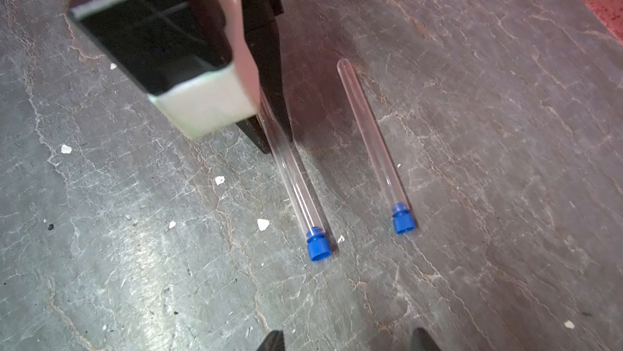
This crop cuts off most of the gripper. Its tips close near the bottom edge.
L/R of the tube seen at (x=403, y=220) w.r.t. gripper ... right
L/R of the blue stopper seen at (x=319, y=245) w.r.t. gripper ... left
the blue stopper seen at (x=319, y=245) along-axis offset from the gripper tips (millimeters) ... 87
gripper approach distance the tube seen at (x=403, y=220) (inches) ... 4
